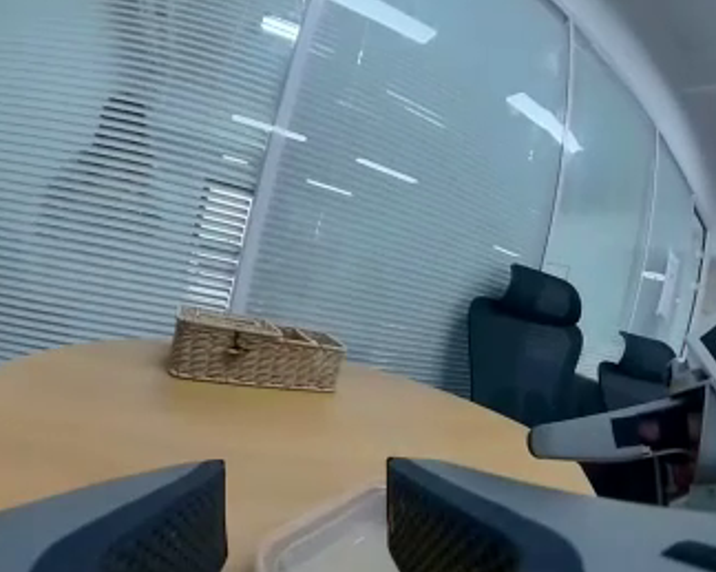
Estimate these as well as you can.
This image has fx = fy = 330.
the spot at pixel (476, 310) further from lens than the spot at pixel (87, 449)
Answer: Yes
Let me check the distance from the spot at pixel (476, 310) to the spot at pixel (58, 175). No need to be exact.
Answer: They're about 50 in apart.
quick q: the spot at pixel (511, 261) under 30 in from the cam?
Answer: No
For the spot at pixel (58, 175) and the spot at pixel (149, 442), which is farther from the camera?
Answer: The spot at pixel (58, 175), by depth.
How do the spot at pixel (608, 288) and the spot at pixel (485, 442) compare, which is closer to the camera?
Answer: Pretty sure it's the spot at pixel (485, 442).
Between the spot at pixel (511, 261) and the spot at pixel (485, 442), how far is it? No need to be exact.
Answer: Straight line: 34 in.
